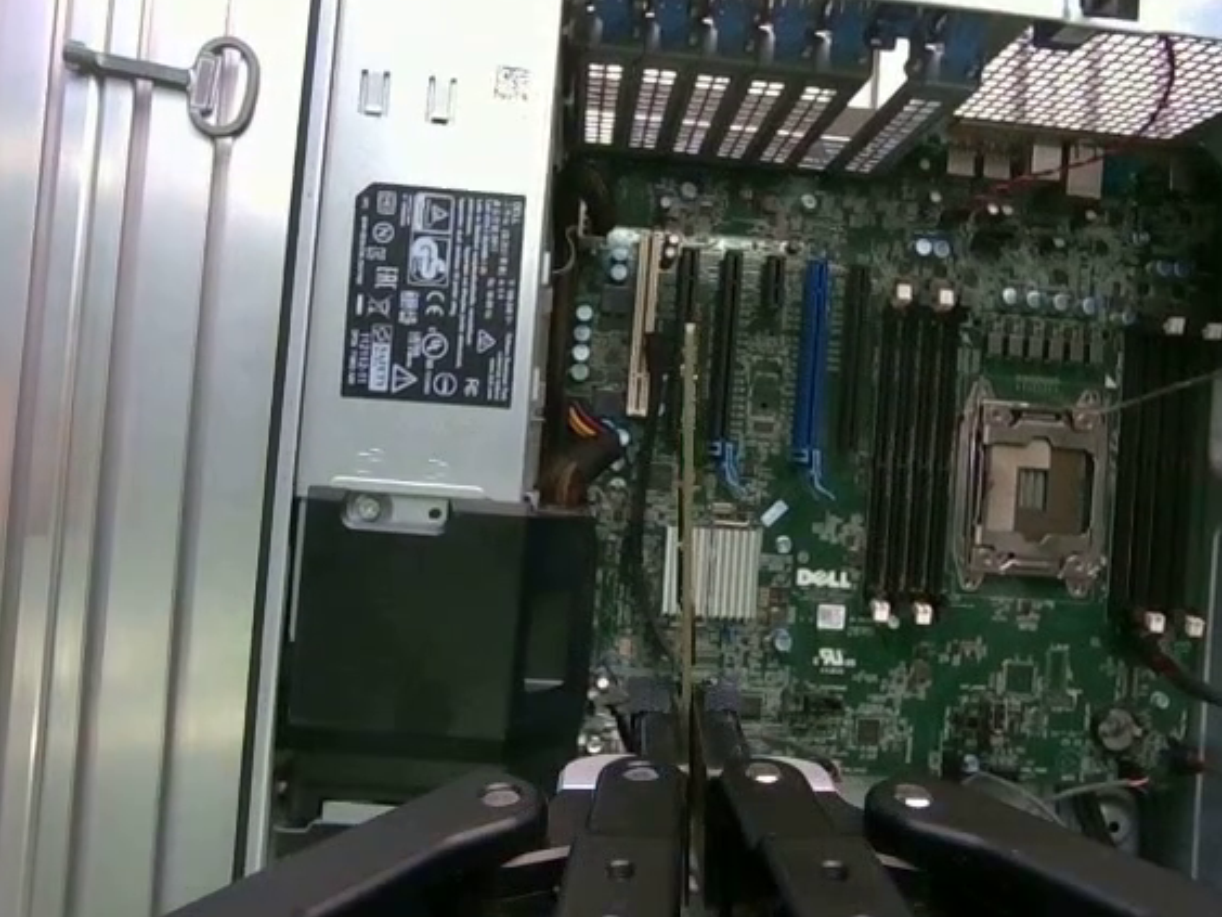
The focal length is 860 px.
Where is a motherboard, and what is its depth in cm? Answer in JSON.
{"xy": [913, 523], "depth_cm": 40.9}
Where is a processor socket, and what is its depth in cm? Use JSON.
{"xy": [1034, 460], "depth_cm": 41.5}
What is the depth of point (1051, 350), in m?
0.41
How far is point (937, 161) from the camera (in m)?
0.41
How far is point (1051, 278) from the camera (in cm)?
42.0
